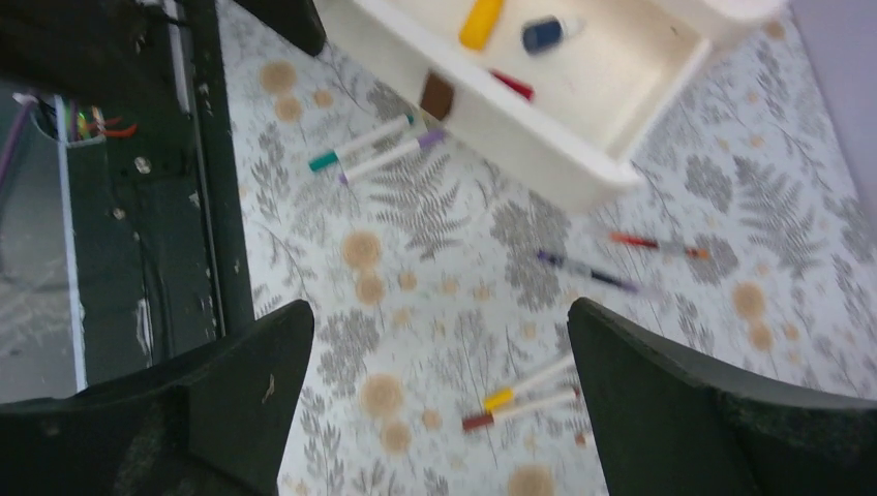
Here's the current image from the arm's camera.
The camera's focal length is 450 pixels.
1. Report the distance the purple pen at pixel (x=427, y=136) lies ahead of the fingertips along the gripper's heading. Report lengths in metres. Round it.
Something like 0.33 metres.
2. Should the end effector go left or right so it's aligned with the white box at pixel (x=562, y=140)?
Right!
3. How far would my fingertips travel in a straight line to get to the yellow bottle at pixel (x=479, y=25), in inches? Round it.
I'd put it at 10 inches.
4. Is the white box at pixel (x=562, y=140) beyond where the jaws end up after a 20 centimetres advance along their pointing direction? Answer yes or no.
No.
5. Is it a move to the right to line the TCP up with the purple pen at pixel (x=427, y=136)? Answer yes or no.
No.
